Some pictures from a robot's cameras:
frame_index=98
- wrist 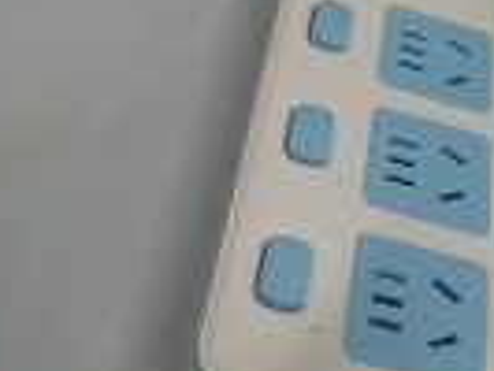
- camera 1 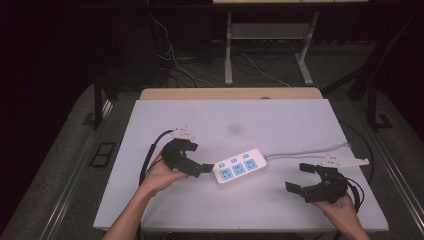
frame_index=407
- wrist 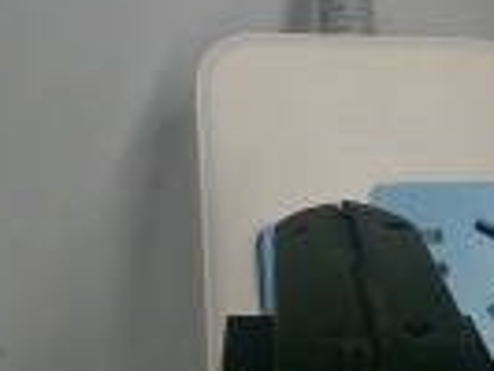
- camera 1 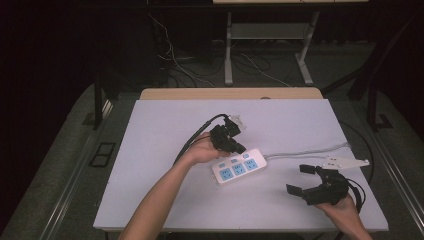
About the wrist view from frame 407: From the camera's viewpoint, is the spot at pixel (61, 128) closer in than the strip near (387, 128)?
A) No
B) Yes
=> A
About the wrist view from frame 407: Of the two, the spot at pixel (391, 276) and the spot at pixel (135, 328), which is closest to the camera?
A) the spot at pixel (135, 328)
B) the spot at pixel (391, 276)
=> B
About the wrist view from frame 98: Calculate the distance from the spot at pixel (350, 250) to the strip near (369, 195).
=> 1.8 cm
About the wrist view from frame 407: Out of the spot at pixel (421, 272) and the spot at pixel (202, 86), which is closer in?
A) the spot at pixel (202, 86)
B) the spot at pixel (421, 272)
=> B
